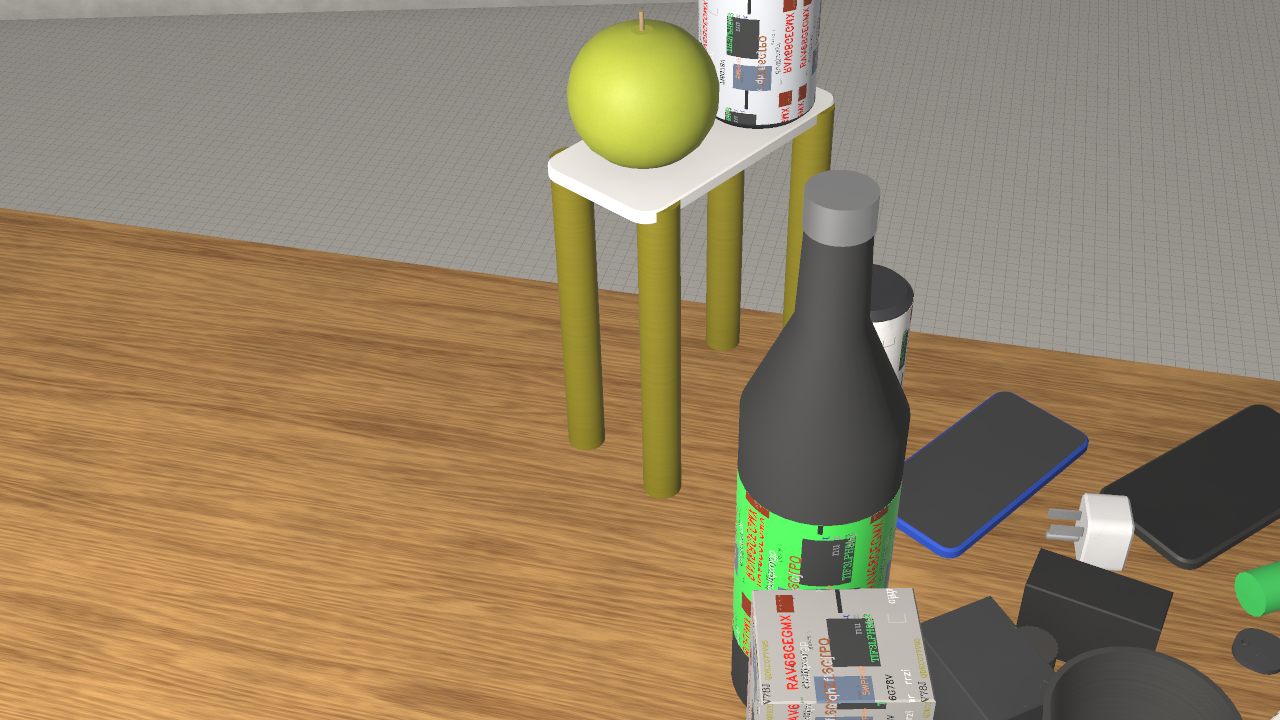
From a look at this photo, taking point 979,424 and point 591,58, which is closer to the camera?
point 591,58

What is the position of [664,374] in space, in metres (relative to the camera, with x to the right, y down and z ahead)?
(0.014, 0.008, 0.801)

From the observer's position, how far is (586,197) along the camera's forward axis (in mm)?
756

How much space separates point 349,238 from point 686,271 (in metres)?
0.596

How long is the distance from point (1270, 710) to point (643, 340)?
377 millimetres

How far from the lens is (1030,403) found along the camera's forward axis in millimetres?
911

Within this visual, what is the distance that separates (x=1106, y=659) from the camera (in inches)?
26.04

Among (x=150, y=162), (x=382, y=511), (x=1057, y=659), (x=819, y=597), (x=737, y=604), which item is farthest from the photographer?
(x=150, y=162)

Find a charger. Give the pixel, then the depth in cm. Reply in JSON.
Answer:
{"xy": [1097, 530], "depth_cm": 78.9}

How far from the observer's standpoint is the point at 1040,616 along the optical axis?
0.750 m

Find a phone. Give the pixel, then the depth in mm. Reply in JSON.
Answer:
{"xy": [982, 472], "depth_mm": 863}

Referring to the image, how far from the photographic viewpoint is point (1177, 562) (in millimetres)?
809

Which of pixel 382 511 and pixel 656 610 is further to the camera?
pixel 382 511

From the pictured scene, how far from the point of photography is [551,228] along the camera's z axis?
2518mm

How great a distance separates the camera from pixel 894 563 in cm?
81.9

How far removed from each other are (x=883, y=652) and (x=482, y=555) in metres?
0.291

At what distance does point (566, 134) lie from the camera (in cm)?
276.7

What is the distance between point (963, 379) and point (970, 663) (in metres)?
0.284

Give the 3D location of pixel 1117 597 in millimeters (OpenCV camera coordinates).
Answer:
(244, 121, 734)
